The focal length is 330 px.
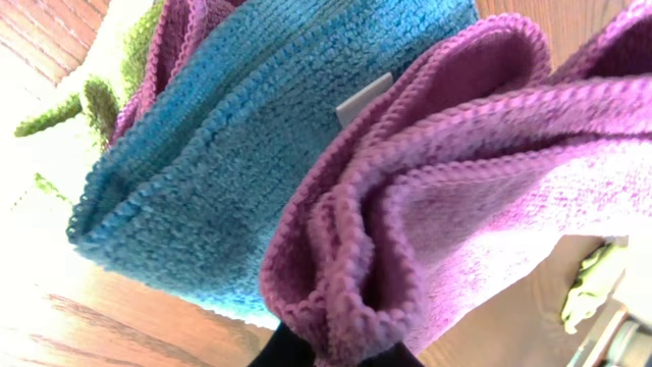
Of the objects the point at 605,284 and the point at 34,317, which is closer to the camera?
the point at 34,317

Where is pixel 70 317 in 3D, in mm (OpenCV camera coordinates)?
(-126, 65, 160)

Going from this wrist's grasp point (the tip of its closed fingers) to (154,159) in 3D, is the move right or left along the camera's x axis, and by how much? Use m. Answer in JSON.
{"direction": "left", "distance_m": 0.044}

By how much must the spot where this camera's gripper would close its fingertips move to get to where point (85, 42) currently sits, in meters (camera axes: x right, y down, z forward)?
(-0.094, -0.089, 0.032)

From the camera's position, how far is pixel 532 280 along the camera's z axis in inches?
20.30

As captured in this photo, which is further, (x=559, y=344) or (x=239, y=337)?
(x=559, y=344)

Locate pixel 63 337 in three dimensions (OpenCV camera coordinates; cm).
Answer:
(-13.0, 7.5, 16.1)

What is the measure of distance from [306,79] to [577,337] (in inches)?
44.00

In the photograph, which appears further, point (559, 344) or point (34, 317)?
point (559, 344)

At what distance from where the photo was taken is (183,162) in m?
0.084

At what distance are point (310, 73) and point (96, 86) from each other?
0.267ft

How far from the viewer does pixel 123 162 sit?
0.275 feet

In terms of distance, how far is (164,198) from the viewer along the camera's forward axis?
8.2 cm

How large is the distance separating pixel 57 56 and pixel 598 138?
0.583 feet

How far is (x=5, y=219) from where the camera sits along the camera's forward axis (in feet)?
0.436

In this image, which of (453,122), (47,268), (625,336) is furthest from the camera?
(625,336)

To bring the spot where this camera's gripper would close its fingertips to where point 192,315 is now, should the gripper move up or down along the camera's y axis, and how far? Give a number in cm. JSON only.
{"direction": "down", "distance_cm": 4.5}

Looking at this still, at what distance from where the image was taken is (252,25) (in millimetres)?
88

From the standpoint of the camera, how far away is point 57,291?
153mm

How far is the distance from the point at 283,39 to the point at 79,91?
79 millimetres

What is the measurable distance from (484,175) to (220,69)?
0.072 m

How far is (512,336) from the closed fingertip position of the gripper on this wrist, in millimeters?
605

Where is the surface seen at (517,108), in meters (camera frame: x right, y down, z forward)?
(0.041, -0.016, 0.071)

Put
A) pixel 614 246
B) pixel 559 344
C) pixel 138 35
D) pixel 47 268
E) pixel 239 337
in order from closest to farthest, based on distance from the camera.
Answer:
pixel 138 35
pixel 47 268
pixel 239 337
pixel 614 246
pixel 559 344

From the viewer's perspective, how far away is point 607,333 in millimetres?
1163

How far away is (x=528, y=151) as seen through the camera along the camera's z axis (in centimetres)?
8.0

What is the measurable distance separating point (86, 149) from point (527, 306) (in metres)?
0.637
